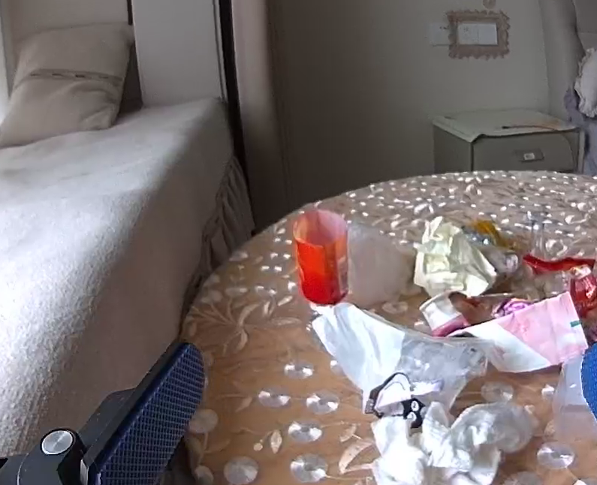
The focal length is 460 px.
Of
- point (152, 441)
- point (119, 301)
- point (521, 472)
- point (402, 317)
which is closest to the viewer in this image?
point (152, 441)

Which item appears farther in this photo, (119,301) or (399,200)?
(399,200)

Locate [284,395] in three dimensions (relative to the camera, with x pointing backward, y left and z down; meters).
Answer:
(-0.345, 0.014, 0.117)

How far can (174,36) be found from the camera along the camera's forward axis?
1.165 m

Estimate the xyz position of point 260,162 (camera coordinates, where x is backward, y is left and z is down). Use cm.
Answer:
(-123.4, 10.4, -21.3)

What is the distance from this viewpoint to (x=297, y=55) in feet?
5.160

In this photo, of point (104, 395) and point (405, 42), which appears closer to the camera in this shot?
point (104, 395)

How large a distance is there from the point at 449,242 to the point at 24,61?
1299 millimetres

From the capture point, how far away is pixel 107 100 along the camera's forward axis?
1108mm

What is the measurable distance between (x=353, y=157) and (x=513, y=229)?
1.246 m

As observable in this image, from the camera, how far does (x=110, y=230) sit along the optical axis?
1.272 ft

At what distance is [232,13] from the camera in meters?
1.079

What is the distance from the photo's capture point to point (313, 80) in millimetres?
1618

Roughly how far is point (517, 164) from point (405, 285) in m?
1.209

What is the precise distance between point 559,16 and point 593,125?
1.626 ft

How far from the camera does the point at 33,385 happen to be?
0.209 metres

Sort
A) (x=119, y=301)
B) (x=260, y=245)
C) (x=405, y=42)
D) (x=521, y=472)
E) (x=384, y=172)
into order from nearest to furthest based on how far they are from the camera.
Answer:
(x=521, y=472) < (x=119, y=301) < (x=260, y=245) < (x=405, y=42) < (x=384, y=172)

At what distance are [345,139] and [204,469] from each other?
1549mm

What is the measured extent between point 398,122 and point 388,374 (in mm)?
1551

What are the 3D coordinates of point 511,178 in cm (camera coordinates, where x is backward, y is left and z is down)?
(-71.4, -35.6, -10.8)

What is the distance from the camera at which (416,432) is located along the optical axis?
0.891 feet

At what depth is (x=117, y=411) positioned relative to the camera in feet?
0.276

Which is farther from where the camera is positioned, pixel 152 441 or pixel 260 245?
pixel 260 245
